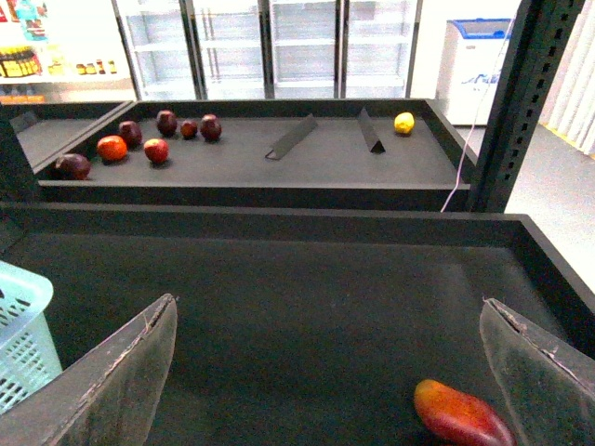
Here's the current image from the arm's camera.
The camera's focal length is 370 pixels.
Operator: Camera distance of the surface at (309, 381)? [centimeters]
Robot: about 52.8 centimeters
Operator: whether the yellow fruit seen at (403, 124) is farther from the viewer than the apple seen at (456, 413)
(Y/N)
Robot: Y
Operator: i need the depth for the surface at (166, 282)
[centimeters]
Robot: about 71.3 centimeters
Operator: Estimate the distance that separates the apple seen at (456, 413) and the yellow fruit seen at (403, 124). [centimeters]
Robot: about 107.0 centimeters
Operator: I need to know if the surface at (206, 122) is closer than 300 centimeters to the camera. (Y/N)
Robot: Y
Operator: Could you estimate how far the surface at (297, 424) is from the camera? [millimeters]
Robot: about 477 millimeters
